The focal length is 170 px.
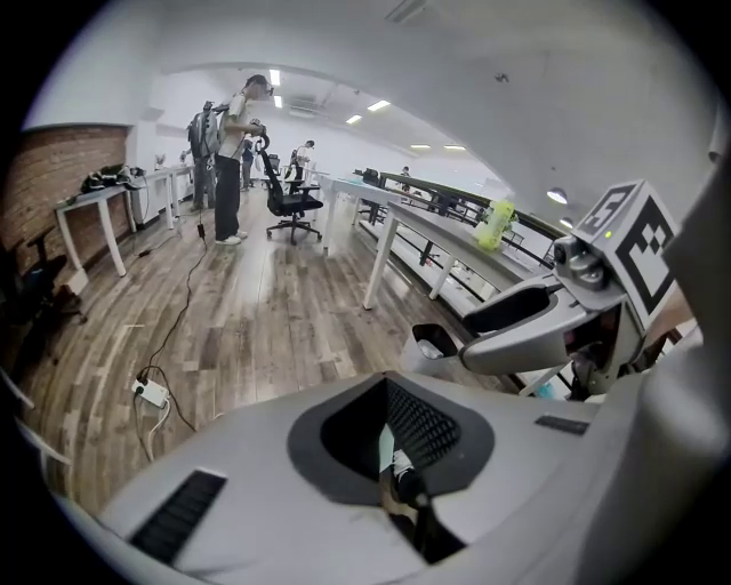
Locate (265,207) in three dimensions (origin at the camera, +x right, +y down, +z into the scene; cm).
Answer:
(-197.8, -140.7, 256.3)

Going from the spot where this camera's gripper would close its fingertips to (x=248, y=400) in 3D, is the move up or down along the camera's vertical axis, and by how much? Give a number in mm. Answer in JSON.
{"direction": "down", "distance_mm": 418}

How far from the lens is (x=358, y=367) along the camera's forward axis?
0.84 m

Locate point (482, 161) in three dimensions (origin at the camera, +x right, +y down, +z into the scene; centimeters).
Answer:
(218.1, -263.3, 280.9)

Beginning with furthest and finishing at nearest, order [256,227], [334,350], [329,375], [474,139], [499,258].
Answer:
1. [474,139]
2. [256,227]
3. [334,350]
4. [329,375]
5. [499,258]

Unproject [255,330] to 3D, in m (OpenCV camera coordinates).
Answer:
(-0.672, 0.239, 0.814)

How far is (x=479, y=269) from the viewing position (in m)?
0.51

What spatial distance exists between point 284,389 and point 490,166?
477.1cm

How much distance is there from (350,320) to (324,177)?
5.217 ft

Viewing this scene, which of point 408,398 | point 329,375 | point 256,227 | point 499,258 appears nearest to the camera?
point 408,398

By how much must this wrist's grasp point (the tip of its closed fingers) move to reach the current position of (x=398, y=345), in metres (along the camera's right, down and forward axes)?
(0.116, 0.309, 0.923)

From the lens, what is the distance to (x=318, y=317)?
103.7 centimetres

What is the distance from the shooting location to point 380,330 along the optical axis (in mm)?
1096

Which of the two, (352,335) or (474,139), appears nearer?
(352,335)

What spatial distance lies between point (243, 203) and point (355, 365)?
11.124 ft

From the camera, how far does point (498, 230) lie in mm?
512

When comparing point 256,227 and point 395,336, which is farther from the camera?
point 256,227

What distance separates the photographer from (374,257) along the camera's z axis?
6.466 ft

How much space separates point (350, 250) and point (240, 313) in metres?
1.33

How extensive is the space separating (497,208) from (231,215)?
6.951ft

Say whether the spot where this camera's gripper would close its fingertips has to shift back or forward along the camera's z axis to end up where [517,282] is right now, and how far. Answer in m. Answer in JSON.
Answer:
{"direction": "forward", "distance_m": 0.285}

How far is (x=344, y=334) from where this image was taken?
989mm

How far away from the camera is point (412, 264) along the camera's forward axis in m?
1.91

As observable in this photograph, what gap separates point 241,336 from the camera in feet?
2.47

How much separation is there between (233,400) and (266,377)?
176 millimetres

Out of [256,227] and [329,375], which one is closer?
[329,375]

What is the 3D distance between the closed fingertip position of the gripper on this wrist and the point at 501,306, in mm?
139
